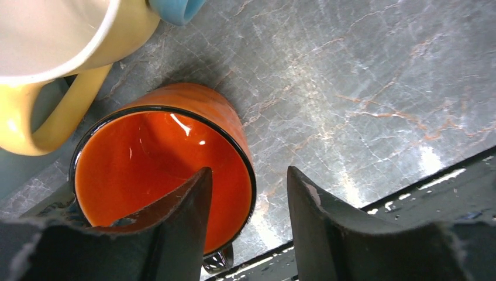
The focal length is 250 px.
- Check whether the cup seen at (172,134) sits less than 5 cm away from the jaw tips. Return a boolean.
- False
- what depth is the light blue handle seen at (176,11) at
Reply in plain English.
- 9.6 cm or so.
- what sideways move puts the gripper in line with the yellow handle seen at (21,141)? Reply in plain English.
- Around 8.8 cm left.
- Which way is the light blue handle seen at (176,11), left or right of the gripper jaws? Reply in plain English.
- Left.
